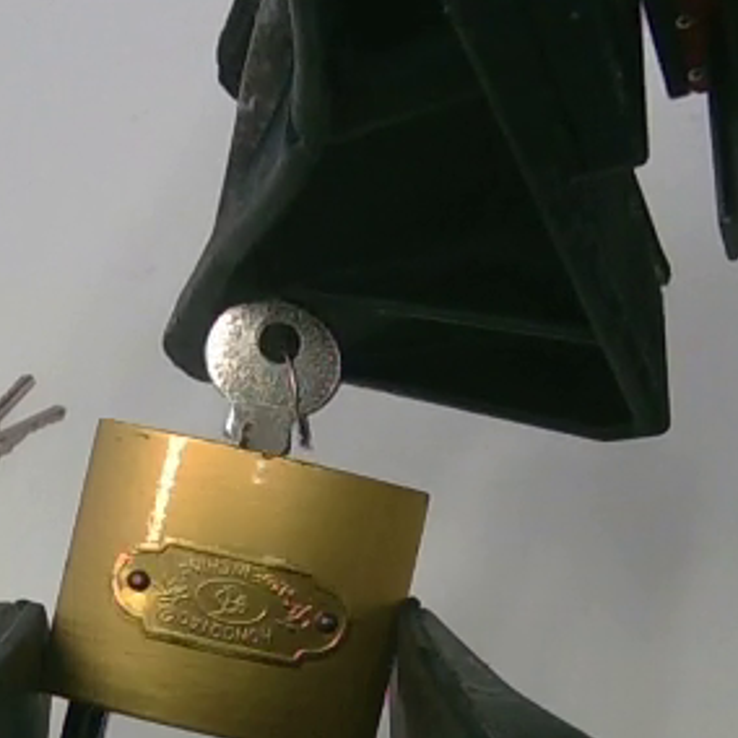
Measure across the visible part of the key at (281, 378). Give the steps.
Real span ≈ 1.8 cm
Edge pixels: (211, 378), (339, 378)
Span in pixels = 339 − 211 = 128 px
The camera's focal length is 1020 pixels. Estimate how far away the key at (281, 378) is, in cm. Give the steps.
Depth = focal length × real span ÷ span in pixels = 1020 × 1.8 ÷ 128 = 14.3 cm
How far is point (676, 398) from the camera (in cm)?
33.9
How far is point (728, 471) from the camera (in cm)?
32.4
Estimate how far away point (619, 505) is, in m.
0.320
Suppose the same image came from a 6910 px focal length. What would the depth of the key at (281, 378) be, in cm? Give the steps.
Depth = focal length × real span ÷ span in pixels = 6910 × 1.8 ÷ 128 = 97.2 cm
